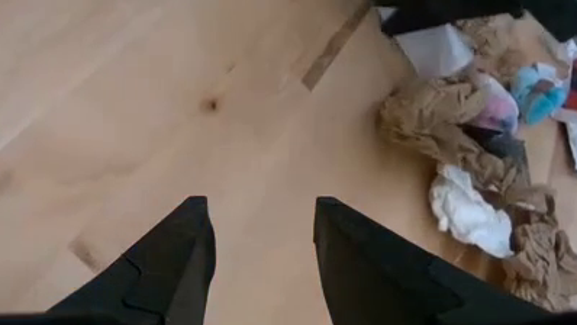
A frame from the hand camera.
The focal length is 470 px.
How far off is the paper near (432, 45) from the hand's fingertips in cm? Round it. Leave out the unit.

26

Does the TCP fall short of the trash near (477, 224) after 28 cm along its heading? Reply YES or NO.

NO

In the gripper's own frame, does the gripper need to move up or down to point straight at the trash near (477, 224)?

down

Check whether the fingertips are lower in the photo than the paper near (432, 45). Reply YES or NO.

YES

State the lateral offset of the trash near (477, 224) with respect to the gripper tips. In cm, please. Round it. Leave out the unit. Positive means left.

-15

